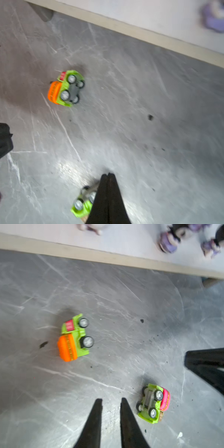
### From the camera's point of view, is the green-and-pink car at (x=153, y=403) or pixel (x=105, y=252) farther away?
the green-and-pink car at (x=153, y=403)

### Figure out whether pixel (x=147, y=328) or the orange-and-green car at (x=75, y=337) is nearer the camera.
the orange-and-green car at (x=75, y=337)

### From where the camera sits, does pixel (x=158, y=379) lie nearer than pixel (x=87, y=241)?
no

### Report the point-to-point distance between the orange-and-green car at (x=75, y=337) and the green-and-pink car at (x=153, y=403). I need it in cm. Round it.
~13 cm

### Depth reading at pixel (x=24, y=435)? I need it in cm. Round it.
~13 cm

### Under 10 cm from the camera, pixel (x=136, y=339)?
no

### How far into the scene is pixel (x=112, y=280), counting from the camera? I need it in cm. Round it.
~21 cm

